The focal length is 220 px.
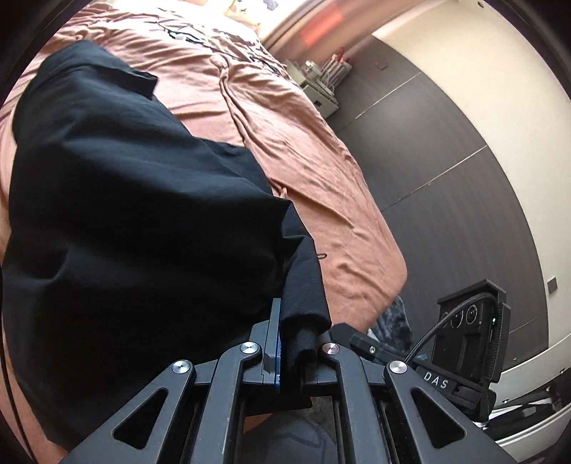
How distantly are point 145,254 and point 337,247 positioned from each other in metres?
0.29

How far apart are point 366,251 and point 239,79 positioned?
0.45 m

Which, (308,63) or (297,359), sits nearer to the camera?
(297,359)

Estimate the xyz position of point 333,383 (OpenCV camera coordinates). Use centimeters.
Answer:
(1.6, 4.7, 6.4)

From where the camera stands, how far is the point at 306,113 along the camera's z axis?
475 millimetres

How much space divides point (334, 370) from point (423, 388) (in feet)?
0.11

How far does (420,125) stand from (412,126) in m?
0.06

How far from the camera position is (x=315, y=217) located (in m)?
0.33

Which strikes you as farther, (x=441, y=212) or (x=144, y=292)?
(x=441, y=212)

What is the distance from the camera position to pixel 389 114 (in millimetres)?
1157

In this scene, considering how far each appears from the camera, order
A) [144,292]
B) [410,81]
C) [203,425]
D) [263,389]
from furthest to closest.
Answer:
[410,81] > [144,292] > [263,389] > [203,425]

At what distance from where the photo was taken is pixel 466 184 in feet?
2.96

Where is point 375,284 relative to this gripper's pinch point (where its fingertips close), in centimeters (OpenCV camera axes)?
(16.8, 3.5, 25.2)

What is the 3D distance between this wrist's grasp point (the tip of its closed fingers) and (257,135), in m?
0.30

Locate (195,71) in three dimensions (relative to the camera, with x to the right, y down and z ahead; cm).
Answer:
(-16.4, -31.4, 27.3)

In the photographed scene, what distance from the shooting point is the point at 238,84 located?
353mm

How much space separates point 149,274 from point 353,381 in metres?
0.11

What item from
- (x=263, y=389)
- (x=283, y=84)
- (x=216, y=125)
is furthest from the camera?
(x=283, y=84)

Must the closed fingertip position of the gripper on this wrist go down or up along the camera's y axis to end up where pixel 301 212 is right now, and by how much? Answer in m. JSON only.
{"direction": "up", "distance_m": 0.084}

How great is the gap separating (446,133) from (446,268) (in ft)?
2.70

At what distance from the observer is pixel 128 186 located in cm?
9.1

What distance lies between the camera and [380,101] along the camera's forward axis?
46.13 inches

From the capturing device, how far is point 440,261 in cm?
105.8

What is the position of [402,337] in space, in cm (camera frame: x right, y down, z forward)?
(73.3, 57.4, 116.3)

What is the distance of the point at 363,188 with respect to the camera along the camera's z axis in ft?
1.86

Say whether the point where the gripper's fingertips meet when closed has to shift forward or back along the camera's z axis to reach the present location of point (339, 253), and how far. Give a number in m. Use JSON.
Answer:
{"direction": "forward", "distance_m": 0.211}
